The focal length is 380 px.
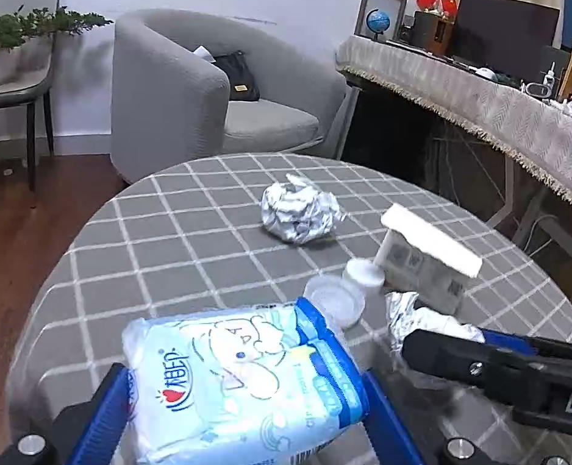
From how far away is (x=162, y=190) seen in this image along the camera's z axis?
0.315m

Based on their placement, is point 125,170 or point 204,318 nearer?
point 204,318

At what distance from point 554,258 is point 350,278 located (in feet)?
3.669

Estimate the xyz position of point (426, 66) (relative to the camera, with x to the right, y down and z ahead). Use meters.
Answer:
(0.499, -0.585, 1.159)

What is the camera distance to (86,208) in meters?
1.153

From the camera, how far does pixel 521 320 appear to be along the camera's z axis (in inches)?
10.96

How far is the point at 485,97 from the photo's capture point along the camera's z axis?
37.04 inches

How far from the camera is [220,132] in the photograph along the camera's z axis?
36.02 inches

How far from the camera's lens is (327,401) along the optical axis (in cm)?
10.1

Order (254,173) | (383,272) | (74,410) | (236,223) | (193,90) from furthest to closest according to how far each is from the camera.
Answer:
(193,90) > (254,173) > (236,223) > (383,272) > (74,410)

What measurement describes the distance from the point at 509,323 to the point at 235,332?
0.262 metres

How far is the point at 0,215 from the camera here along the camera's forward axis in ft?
3.318

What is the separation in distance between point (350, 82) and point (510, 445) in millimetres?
1599

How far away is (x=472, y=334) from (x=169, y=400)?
5.70 inches

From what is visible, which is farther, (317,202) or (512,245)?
(512,245)

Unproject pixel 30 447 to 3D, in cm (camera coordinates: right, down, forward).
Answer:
(-5.4, 4.5, 5.7)

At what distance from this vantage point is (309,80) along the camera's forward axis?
1.282m

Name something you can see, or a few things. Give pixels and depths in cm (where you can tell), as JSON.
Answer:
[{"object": "checked table", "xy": [187, 260], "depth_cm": 24.5}, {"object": "white cap", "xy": [364, 273], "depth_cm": 26.3}, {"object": "clear lid", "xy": [336, 297]}]
